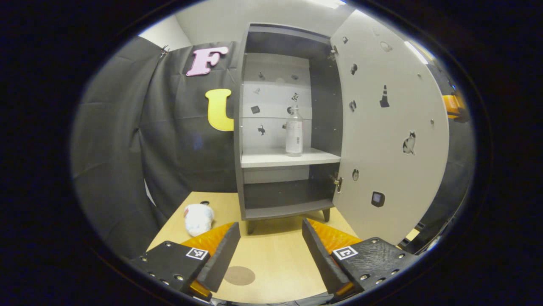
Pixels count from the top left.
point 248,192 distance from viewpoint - 0.56 meters
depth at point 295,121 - 0.44 meters
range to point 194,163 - 0.74 meters
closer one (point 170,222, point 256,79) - point 170,222
